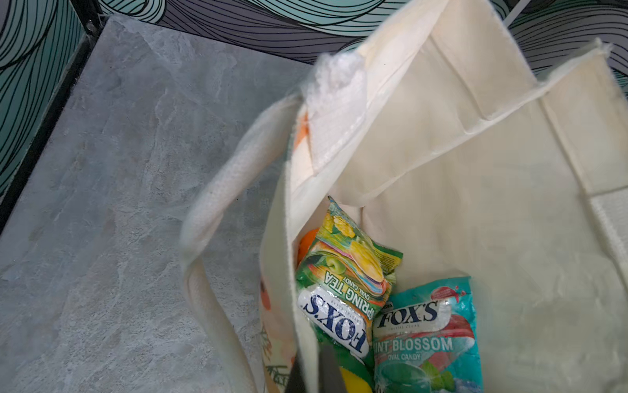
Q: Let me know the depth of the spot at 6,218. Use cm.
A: ~32.3 cm
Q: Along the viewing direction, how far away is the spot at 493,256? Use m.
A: ~0.232 m
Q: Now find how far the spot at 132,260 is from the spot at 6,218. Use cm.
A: ~16.4 cm
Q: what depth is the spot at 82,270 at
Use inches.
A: ~12.1 in
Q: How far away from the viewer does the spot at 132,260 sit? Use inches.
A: ~12.8 in
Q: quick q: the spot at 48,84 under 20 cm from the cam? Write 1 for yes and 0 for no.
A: 0
